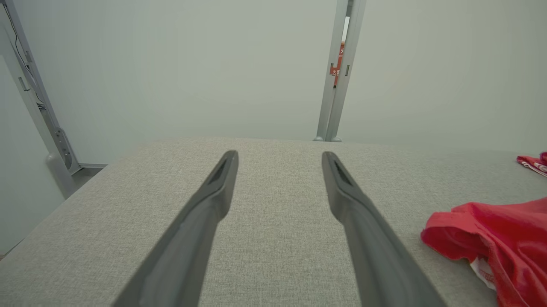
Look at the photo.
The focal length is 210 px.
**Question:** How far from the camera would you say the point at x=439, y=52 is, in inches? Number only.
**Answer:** 25.1

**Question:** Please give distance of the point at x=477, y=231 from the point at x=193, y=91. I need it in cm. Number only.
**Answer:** 73.4

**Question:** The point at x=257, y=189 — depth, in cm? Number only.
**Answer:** 30.1

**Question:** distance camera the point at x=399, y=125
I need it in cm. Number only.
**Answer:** 75.5

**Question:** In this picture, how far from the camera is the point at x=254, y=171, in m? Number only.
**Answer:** 0.339

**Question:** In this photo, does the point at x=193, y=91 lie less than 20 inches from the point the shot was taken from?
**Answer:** no

